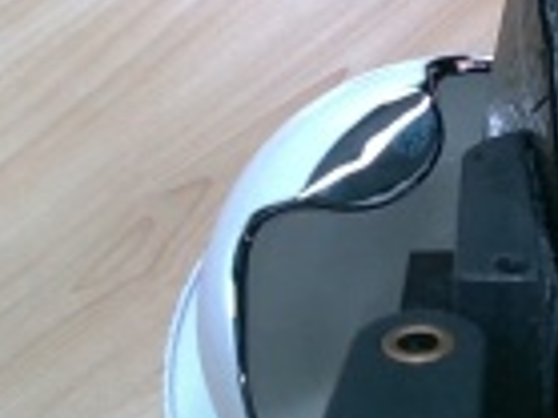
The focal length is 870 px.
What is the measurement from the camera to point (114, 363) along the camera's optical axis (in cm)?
32.1

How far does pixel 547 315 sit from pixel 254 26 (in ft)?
1.053

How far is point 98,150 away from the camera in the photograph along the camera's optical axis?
363 millimetres

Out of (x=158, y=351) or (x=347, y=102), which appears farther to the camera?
(x=158, y=351)

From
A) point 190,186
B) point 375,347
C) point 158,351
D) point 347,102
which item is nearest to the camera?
point 375,347

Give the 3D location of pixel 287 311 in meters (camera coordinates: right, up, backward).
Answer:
(0.003, -0.023, -0.207)

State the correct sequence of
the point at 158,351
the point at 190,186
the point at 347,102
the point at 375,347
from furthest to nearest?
the point at 190,186 > the point at 158,351 > the point at 347,102 > the point at 375,347

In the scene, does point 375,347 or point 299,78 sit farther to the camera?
point 299,78

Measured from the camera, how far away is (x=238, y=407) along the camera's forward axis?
207 millimetres

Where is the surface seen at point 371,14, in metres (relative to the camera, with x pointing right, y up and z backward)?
(0.040, 0.084, -0.375)

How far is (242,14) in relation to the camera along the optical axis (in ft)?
1.261

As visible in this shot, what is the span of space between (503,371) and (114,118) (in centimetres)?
30.8

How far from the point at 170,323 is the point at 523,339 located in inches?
9.83

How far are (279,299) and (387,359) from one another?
137 mm

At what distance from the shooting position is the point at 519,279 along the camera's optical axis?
0.242ft

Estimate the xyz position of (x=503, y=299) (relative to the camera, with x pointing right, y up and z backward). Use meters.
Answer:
(0.019, -0.008, -0.074)

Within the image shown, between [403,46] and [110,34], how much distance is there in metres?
0.123

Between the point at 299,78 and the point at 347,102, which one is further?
the point at 299,78

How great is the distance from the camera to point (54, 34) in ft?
1.293

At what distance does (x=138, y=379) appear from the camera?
1.038 ft

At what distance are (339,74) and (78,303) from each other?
13.1 cm

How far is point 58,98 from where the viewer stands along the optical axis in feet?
1.239

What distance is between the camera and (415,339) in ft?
0.243
